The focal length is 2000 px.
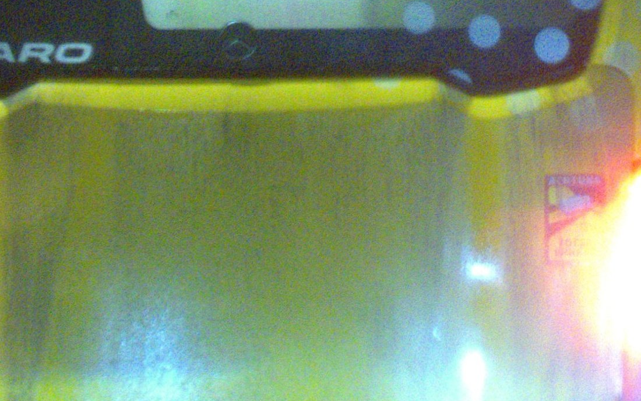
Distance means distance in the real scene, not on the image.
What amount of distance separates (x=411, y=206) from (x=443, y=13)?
0.52 m

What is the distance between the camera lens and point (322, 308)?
17.7 feet

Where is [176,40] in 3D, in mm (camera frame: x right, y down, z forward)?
(-384, -425, 5363)

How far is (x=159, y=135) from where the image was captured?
539 centimetres

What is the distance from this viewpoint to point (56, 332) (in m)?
5.36

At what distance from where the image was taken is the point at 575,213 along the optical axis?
17.6 feet

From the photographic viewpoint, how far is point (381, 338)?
17.6ft

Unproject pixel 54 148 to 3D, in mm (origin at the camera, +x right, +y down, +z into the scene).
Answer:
(-711, -138, 5375)

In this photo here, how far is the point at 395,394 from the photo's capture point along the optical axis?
5350 mm

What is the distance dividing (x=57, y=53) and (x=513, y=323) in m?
1.42

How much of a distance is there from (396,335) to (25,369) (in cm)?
100

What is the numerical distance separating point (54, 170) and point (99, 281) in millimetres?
317

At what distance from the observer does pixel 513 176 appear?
17.7 ft

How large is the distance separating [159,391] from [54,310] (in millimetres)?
355

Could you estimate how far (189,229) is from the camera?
5.38 meters

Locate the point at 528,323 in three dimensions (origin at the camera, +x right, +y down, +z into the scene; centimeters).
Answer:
(56, 33, 537)

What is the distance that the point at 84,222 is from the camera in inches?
211

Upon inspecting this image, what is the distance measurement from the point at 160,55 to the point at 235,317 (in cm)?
73
